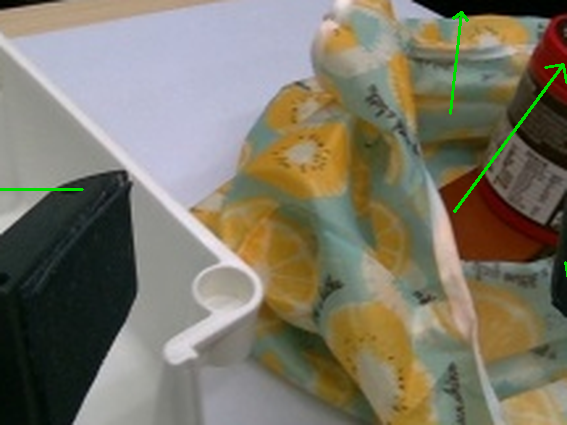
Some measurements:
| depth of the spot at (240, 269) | 6.4 inches |
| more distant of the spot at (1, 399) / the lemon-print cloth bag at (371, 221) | the lemon-print cloth bag at (371, 221) |
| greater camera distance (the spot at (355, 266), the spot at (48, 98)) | the spot at (48, 98) |
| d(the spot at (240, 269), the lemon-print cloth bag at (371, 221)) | 2.5 inches |
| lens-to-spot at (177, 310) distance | 7.6 inches |
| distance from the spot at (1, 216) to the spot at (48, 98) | 3.3 inches |
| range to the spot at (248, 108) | 14.9 inches |
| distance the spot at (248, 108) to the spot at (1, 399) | 12.6 inches |
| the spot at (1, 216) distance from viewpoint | 10.9 inches |
